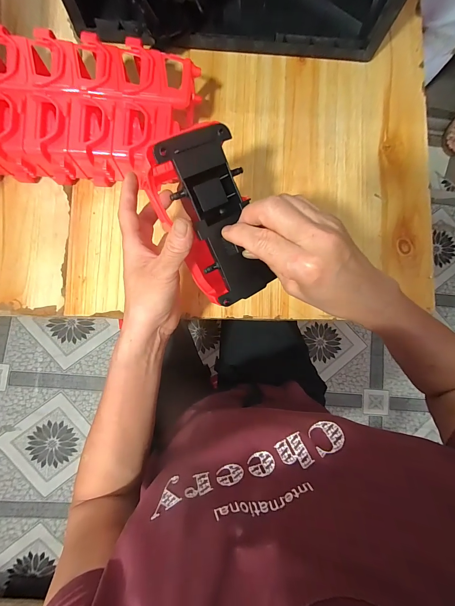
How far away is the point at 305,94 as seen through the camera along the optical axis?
42.3 cm

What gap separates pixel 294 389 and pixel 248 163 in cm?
35.4

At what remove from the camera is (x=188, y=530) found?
194 mm

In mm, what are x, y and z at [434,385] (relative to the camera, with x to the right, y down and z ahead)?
(223, 89, 304)

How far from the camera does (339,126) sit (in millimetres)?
425

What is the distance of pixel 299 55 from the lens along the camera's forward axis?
1.398 ft

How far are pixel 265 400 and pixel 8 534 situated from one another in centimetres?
94.1

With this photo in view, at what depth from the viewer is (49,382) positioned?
875 mm

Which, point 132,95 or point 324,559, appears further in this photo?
point 132,95

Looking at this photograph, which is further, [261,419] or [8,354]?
[8,354]

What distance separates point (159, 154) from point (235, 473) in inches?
10.74

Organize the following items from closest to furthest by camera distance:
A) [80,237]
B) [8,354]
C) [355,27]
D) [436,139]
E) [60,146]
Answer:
[60,146] → [80,237] → [355,27] → [8,354] → [436,139]

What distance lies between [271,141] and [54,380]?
89.7 cm

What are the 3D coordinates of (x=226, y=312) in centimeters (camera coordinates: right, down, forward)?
(-0.1, 1.4, 38.8)

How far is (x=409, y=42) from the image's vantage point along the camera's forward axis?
44.1cm

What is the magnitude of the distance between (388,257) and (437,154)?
3.123 ft

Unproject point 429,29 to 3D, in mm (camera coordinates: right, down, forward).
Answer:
(486, -659, 682)

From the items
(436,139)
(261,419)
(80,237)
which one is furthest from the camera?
(436,139)

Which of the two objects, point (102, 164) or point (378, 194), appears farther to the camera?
point (378, 194)

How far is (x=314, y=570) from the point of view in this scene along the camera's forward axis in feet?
0.500

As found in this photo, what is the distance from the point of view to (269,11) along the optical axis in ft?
1.373

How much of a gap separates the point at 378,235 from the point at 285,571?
0.403 metres

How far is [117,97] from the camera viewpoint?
32.9cm
